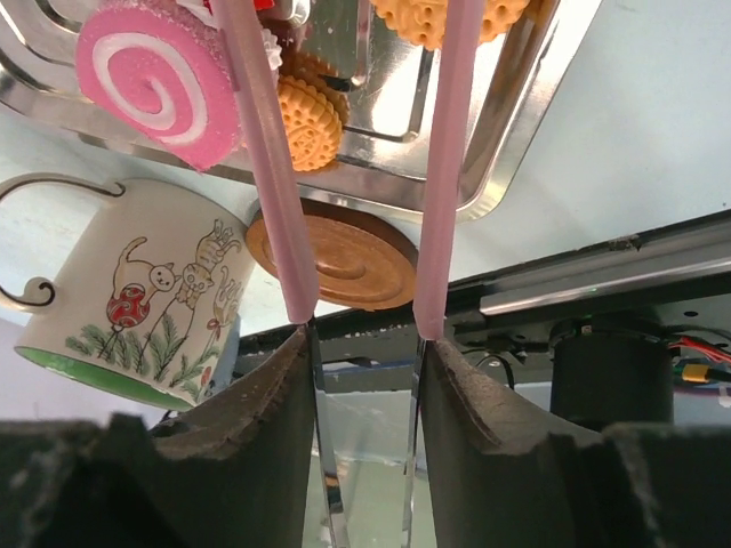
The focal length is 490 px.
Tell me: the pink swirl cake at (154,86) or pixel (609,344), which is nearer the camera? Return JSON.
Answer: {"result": "pink swirl cake at (154,86)"}
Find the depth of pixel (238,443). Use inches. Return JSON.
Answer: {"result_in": 2.6}
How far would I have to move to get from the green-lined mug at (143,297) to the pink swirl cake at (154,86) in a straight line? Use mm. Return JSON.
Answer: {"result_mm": 133}
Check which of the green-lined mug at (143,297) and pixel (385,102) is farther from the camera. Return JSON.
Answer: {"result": "green-lined mug at (143,297)"}
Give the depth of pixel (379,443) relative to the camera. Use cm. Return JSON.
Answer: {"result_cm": 86.6}
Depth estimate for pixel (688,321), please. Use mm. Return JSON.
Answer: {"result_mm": 254}
